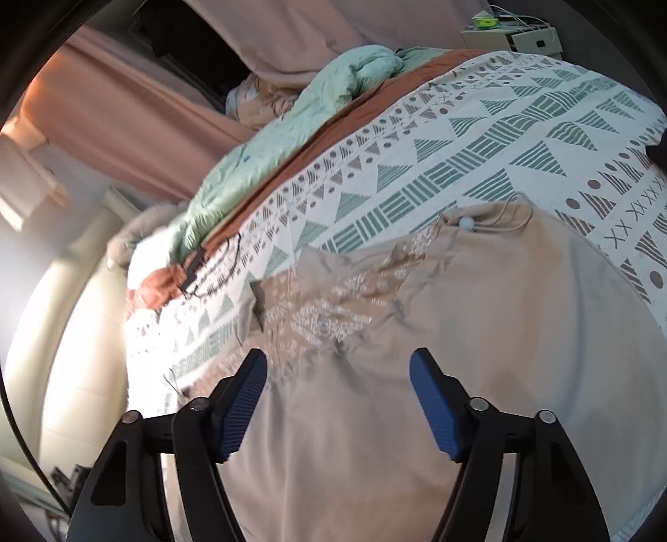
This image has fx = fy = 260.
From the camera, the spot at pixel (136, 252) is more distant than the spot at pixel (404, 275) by 28 inches.
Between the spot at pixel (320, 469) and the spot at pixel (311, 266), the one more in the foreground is the spot at pixel (320, 469).
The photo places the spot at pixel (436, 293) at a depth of 9 inches.
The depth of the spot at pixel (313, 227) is 16 inches.
